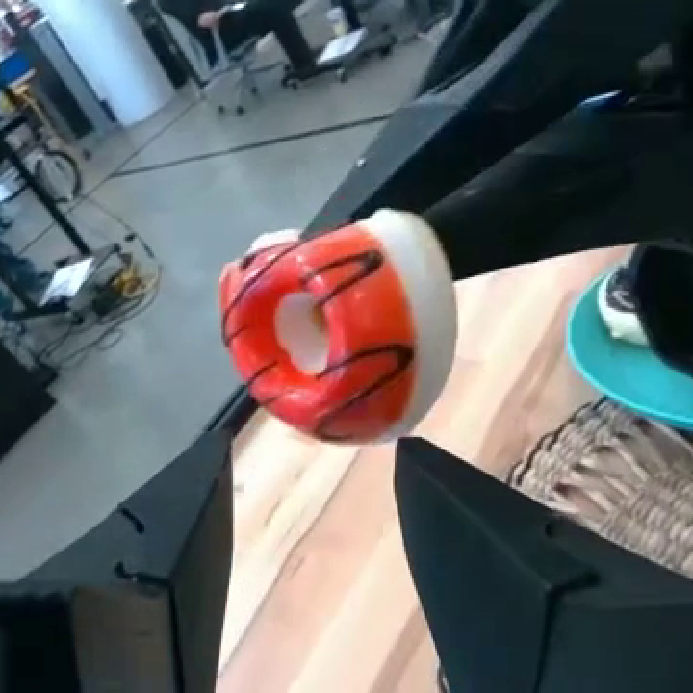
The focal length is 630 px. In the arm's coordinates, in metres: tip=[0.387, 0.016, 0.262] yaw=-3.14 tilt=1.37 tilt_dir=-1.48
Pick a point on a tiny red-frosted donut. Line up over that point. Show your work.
Tiny red-frosted donut: pixel (339, 332)
Where the gripper would land: (323, 461)
Gap right in the picture ~ 0.012 m
Gap up in the picture ~ -0.001 m
Picture right, in the arm's axes = (cos(yaw), sin(yaw)) = (cos(-3.14), sin(-3.14)) = (-1.000, -0.002)
Picture up, in the arm's axes = (-sin(yaw), cos(yaw)) = (0.002, -1.000)
Move = gap right * picture right + gap up * picture up = 0.012 * (-1.000, -0.002) + (-0.001) * (0.002, -1.000) = (-0.012, 0.001) m
Target = tip + move = (0.387, 0.016) + (-0.012, 0.001) = (0.375, 0.017) m
Distance to move = sqrt((-0.012)**2 + 0.001**2) = 0.012 m
Already lined up (within 0.02 m)? 0.012 < 0.02, so yes
